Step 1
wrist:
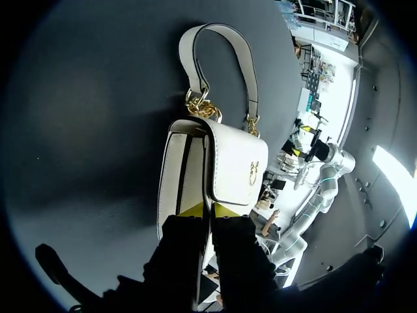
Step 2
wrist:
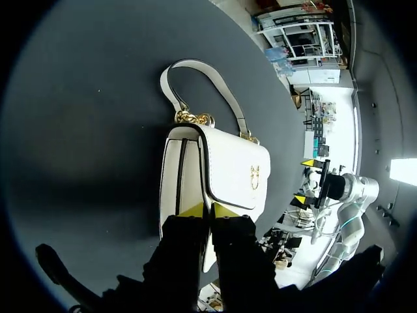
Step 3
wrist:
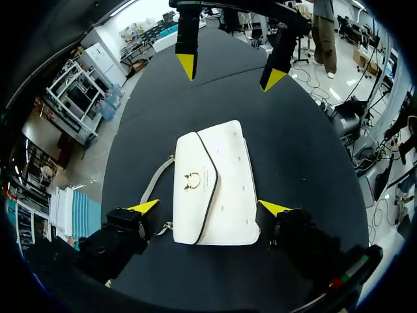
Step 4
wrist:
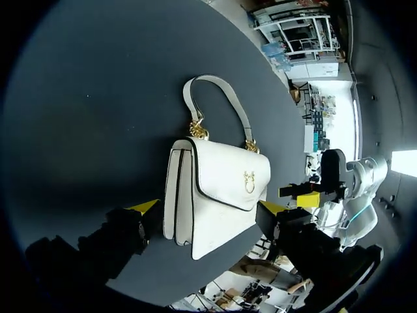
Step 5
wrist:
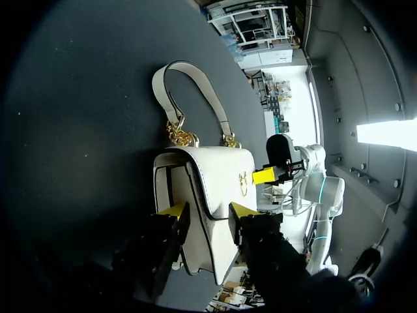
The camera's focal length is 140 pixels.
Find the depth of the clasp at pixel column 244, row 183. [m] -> About 0.195 m.
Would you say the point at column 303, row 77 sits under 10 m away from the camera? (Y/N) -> Y.
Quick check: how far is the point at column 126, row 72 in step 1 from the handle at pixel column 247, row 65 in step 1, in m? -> About 0.154 m.
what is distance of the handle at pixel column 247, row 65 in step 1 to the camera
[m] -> About 0.154 m.
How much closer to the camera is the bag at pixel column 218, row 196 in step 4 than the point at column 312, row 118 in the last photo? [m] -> 3.996 m.
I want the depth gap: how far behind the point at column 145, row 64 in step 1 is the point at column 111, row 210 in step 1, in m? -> About 0.024 m.
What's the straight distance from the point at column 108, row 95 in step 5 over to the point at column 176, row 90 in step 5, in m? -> About 0.088 m.
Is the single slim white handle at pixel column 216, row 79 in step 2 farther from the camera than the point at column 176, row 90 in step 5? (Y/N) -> Y.
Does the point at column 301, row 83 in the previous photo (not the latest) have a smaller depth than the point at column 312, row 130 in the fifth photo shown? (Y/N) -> Y.
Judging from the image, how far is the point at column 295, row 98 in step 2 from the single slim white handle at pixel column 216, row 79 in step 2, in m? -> About 5.036 m.
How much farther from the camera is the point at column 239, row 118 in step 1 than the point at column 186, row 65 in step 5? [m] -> 0.070 m.
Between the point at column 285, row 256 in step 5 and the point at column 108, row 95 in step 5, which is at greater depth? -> The point at column 108, row 95 in step 5.
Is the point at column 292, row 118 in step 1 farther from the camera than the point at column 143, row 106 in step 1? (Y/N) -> Y.
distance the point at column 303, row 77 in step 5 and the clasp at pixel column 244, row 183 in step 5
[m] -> About 6.202 m.
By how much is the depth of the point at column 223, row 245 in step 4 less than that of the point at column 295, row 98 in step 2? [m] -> 3.523 m.
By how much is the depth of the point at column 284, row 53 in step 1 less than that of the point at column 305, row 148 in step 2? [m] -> 0.976 m.
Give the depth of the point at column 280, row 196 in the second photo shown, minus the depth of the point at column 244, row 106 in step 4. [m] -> 0.278 m.
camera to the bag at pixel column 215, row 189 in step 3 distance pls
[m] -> About 0.195 m.
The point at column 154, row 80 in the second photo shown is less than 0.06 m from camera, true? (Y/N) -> N.
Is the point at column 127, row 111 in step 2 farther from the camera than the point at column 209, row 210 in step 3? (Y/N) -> N.
